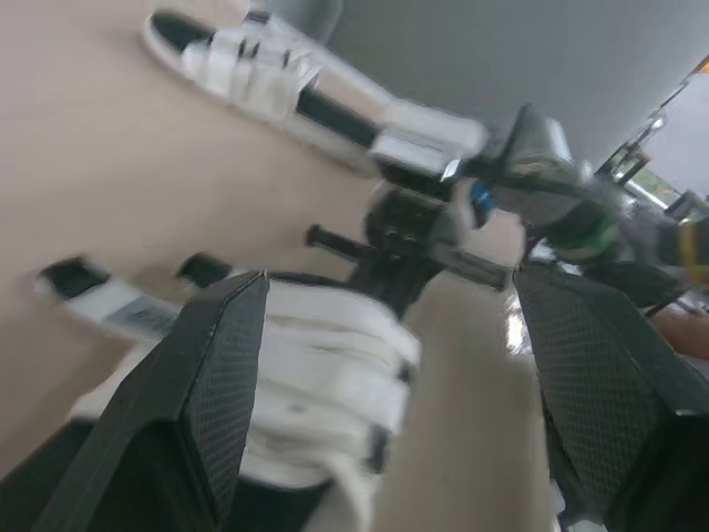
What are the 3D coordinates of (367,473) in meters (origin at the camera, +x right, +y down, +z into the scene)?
(0.004, 0.068, 0.142)

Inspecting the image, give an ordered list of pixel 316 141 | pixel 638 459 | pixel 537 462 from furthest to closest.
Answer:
pixel 316 141 > pixel 537 462 > pixel 638 459

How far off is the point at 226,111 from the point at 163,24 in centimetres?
9.1

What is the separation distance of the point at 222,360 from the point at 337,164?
39.8 centimetres

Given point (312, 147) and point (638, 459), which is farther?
point (312, 147)

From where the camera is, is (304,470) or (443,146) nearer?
(304,470)

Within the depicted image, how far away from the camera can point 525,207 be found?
32.6 cm

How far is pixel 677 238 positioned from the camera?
336mm

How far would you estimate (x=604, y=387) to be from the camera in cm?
6.8

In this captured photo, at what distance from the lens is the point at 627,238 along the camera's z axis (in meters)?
0.341

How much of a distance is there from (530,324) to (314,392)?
83 mm

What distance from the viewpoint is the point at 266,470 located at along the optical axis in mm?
141

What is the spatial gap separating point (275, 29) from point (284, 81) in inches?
3.29

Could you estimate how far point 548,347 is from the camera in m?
0.086

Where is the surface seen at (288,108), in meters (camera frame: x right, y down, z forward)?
(-0.063, -0.145, 0.404)

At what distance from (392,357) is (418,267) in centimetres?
7.8

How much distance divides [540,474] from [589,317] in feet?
0.809

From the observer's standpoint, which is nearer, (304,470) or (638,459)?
(638,459)

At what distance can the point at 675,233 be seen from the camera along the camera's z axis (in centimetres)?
33.8

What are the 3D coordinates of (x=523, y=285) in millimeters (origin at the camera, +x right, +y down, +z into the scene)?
(38, 5, 99)

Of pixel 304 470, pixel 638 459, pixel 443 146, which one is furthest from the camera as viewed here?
pixel 443 146

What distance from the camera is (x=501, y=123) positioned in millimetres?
288

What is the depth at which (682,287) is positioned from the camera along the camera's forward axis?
34.6 cm
